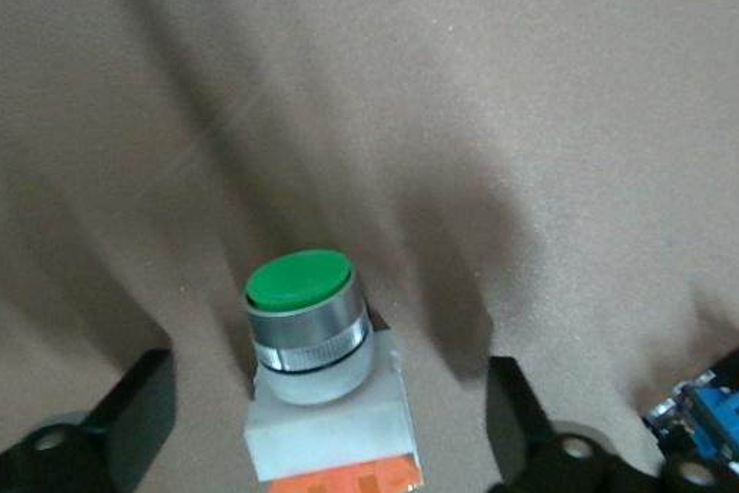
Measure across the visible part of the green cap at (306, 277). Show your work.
Actual size ≈ 2.4 cm
Edge pixels: (246, 293), (351, 267)
Size in the image = √((351 - 246)² + (293 - 267)²) = 108 px
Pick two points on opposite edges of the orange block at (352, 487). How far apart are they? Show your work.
Actual size ≈ 3.3 cm
Edge pixels: (269, 487), (414, 487)
Size in the image = 414 - 269 = 145 px
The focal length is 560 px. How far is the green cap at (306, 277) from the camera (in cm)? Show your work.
Depth = focal length · actual size / size in the image = 560 · 2.4 / 108 = 12.4 cm
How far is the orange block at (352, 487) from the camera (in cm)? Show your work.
Depth = focal length · actual size / size in the image = 560 · 3.3 / 145 = 12.7 cm
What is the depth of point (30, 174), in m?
0.13
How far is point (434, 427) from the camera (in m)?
0.16
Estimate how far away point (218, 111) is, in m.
0.13
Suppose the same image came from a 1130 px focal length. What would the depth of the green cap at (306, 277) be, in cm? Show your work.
Depth = focal length · actual size / size in the image = 1130 · 2.4 / 108 = 25.1 cm
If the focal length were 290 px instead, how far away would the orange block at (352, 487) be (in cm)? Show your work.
Depth = focal length · actual size / size in the image = 290 · 3.3 / 145 = 6.6 cm
